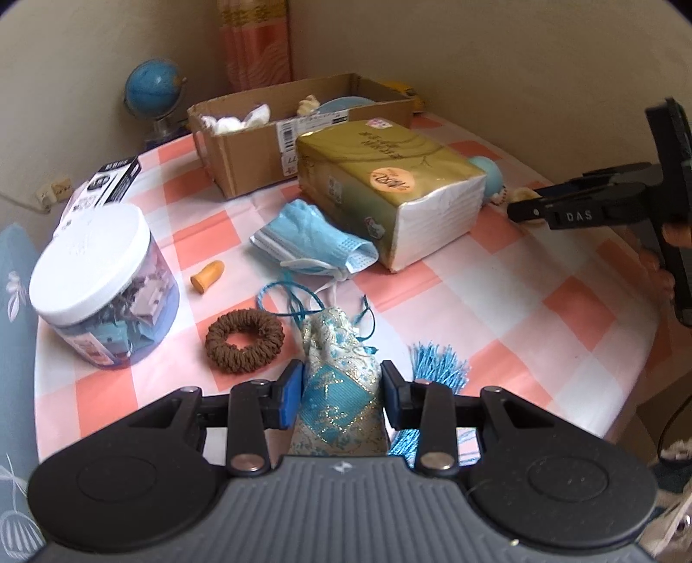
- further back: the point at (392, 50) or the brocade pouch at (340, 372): The point at (392, 50)
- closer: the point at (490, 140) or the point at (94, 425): The point at (94, 425)
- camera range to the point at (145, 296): 0.17 meters
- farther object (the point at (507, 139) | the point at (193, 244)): The point at (507, 139)
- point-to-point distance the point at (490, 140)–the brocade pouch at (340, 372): 0.41 meters
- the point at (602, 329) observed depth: 0.19 meters
